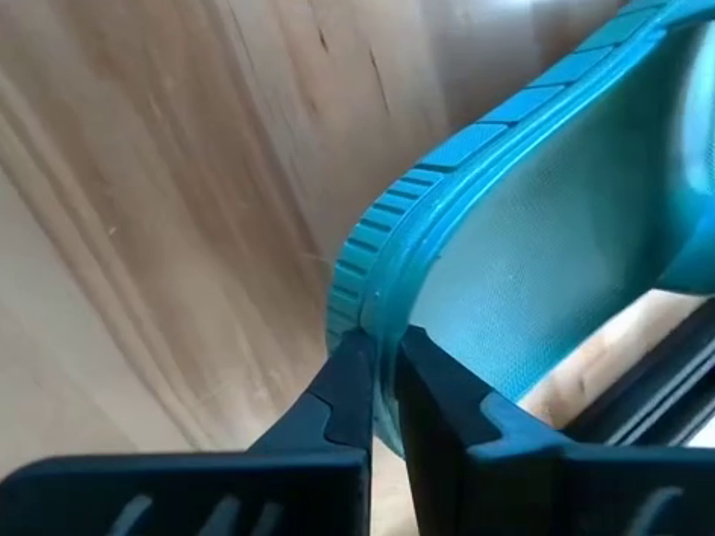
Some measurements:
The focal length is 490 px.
Which is the far one, the teal green slide sandal located at (561, 235) or the surface at (279, 46)? The teal green slide sandal located at (561, 235).
Straight-line distance, the surface at (353, 153) to the teal green slide sandal located at (561, 235)? 77 millimetres.
How far is the surface at (273, 185) from where the picture was taken? 142 millimetres.
hey which is further back, the surface at (353, 153) or the surface at (238, 64) The surface at (353, 153).
